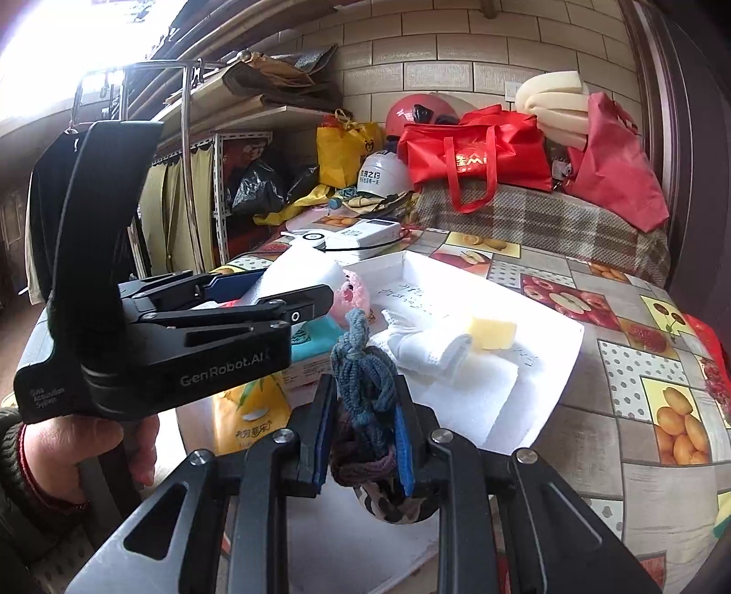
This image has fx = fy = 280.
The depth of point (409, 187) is 84.5 cm.
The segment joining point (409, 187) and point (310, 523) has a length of 90.6 cm.
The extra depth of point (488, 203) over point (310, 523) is 51.7 cm.
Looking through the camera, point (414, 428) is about 8.2 cm away.
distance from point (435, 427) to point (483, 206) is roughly 70.3 cm
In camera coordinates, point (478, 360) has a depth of 20.3 cm.
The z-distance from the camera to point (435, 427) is 8.4 cm.
